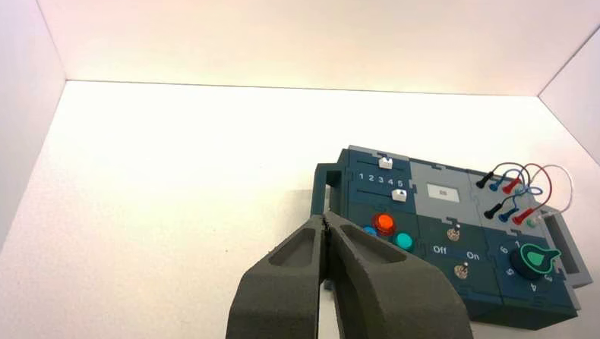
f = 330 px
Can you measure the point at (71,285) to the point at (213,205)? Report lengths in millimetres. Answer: 205 millimeters
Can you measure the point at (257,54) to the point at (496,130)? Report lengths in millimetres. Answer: 565 millimeters
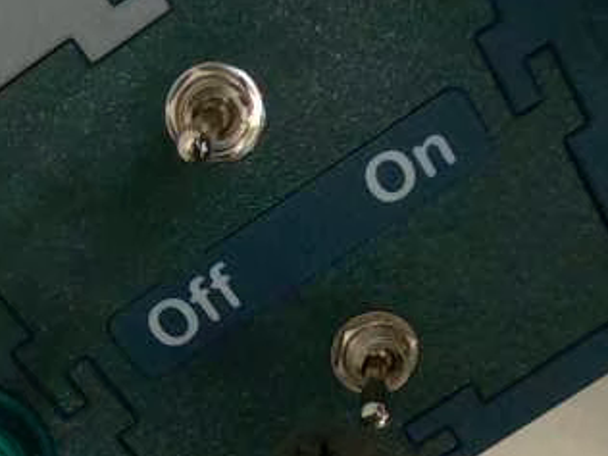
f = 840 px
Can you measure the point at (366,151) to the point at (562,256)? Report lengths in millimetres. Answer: 44 millimeters
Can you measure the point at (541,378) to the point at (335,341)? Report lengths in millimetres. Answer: 44 millimeters
